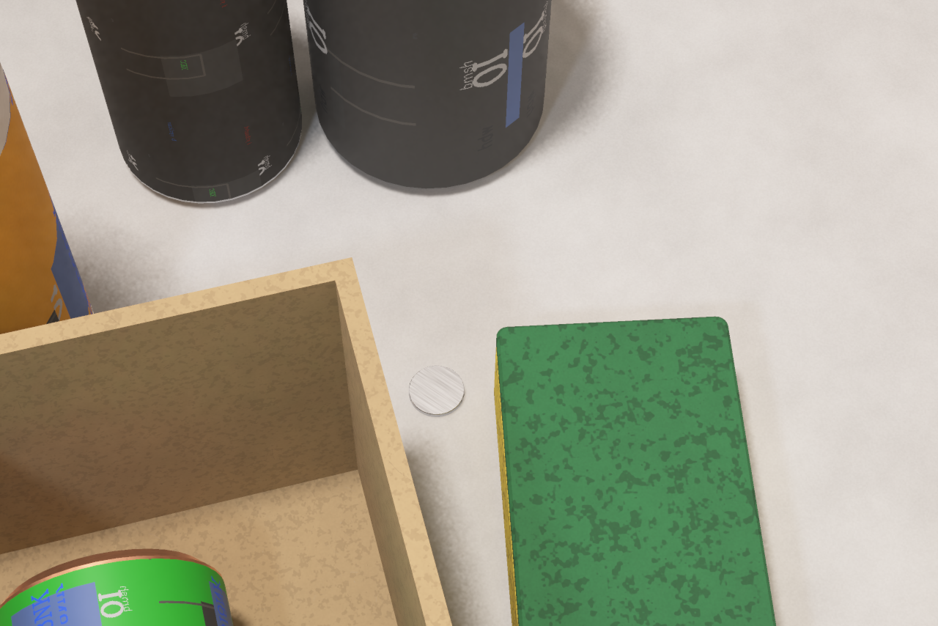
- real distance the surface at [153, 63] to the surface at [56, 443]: 126 mm.
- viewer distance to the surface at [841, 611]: 515 mm.
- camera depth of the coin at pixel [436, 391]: 550 mm.
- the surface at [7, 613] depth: 452 mm.
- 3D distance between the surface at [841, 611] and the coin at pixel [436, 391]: 147 mm.
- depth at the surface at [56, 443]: 469 mm.
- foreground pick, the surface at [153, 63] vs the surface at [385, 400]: The surface at [385, 400].
